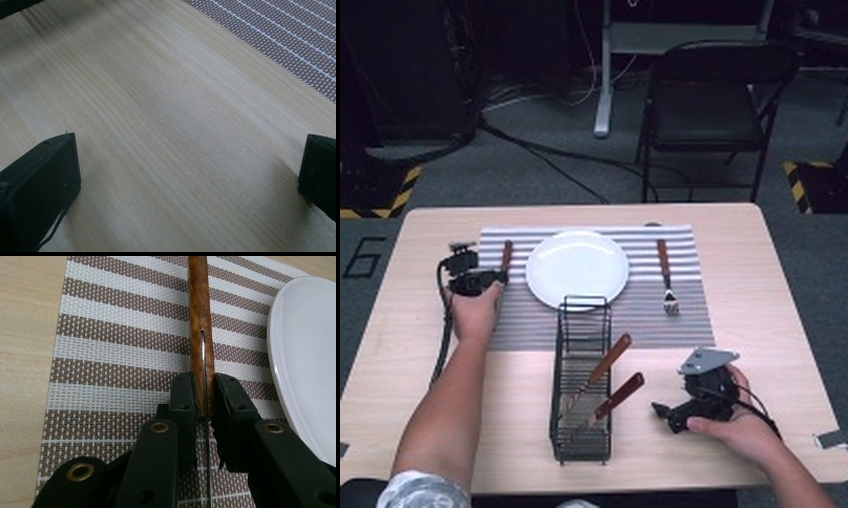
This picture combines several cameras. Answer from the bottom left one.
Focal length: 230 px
camera depth of the striped placemat at pixel 120,345: 0.112m
the wooden-handled knife at pixel 200,335 depth: 0.098m
measured depth of point 68,490: 0.053m
